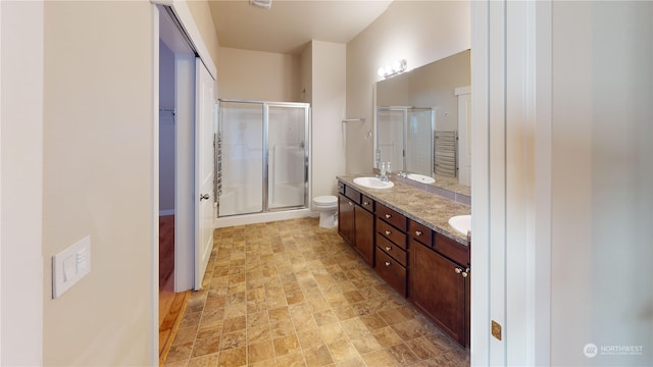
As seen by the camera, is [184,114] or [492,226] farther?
[184,114]

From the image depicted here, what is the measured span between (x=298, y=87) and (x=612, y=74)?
16.3 feet

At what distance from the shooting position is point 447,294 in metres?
1.64

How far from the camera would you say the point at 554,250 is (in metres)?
0.55

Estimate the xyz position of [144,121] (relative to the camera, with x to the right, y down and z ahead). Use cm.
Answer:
(-86, -29, 127)

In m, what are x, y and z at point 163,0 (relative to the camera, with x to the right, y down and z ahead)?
(-0.82, -0.92, 1.35)

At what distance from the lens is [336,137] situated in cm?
459

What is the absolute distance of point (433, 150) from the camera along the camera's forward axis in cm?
269

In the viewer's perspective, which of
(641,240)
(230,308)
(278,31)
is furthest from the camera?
(278,31)

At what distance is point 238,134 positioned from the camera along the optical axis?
4.46m

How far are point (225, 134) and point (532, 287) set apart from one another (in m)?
4.46

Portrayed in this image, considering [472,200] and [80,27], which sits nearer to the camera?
[472,200]

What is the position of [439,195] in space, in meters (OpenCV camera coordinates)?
(1.08, 0.11, 2.56)

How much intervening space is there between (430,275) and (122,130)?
1.86 m

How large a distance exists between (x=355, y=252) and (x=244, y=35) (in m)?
3.61

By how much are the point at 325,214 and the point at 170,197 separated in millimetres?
2697

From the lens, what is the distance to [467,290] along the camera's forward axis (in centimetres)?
148

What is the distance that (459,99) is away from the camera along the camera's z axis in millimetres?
2275

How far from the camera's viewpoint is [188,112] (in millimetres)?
2268

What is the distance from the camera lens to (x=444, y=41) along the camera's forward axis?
243 cm

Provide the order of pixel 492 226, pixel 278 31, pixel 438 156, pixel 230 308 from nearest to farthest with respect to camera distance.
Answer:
pixel 492 226 < pixel 230 308 < pixel 438 156 < pixel 278 31

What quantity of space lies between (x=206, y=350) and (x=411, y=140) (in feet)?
8.74

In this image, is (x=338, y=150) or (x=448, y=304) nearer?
(x=448, y=304)
